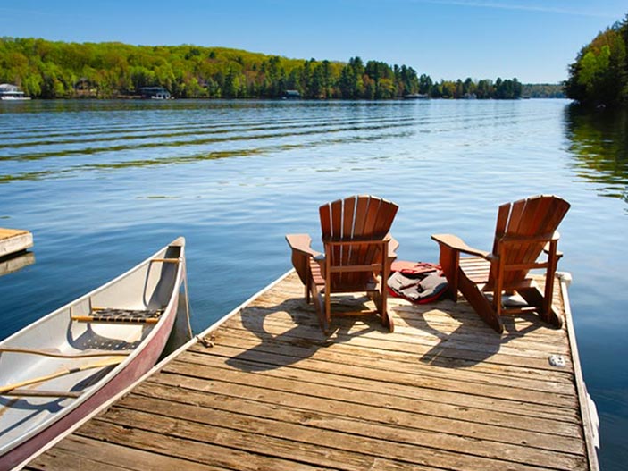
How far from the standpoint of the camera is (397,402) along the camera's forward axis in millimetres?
3631

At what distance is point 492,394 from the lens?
12.2 ft

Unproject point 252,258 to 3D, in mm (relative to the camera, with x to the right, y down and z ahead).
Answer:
(-1166, 440, 10295)

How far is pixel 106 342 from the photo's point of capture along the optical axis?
5.37m

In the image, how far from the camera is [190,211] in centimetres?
1425

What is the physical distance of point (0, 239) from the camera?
9.61 metres

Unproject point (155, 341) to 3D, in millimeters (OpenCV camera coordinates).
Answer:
(-1452, 977, 5007)

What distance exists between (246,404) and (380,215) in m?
1.93

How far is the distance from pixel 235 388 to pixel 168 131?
124 ft

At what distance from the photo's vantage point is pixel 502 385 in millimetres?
3854

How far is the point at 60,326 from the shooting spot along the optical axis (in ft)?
16.9

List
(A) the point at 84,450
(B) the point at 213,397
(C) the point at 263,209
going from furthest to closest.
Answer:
1. (C) the point at 263,209
2. (B) the point at 213,397
3. (A) the point at 84,450

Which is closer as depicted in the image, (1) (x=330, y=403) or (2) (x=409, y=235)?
(1) (x=330, y=403)

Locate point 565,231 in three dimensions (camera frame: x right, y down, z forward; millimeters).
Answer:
(5397, -77, 11556)

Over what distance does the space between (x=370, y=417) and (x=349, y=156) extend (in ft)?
74.5

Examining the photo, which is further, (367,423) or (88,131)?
(88,131)

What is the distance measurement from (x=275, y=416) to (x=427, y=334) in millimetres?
1807

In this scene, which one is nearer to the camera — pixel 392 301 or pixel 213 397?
pixel 213 397

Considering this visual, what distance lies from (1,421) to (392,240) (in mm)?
3359

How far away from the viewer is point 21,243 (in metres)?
10.1

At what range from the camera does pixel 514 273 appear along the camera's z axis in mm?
5019

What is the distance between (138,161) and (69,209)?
975cm

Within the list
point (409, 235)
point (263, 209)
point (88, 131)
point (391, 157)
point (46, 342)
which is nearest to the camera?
point (46, 342)
